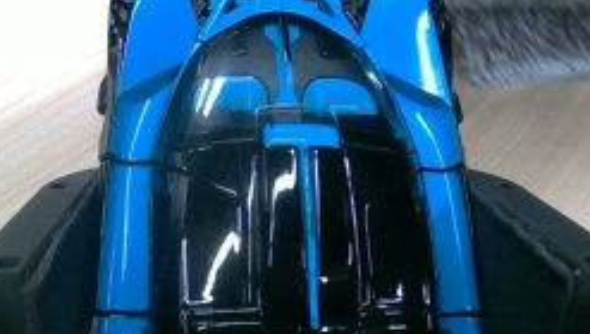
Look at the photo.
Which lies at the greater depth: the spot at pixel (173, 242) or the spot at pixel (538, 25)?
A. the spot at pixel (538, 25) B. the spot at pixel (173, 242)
A.
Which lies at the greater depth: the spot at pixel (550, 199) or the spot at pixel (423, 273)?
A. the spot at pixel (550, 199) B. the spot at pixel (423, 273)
A.
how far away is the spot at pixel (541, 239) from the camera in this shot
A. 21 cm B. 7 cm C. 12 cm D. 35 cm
B.
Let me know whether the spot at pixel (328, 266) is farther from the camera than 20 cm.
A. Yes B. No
B.
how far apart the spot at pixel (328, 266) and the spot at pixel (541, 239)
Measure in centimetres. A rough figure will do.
3 cm.
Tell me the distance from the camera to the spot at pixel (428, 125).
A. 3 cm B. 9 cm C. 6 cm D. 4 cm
B.
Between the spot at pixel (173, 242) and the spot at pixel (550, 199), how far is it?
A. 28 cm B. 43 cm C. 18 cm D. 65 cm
C.
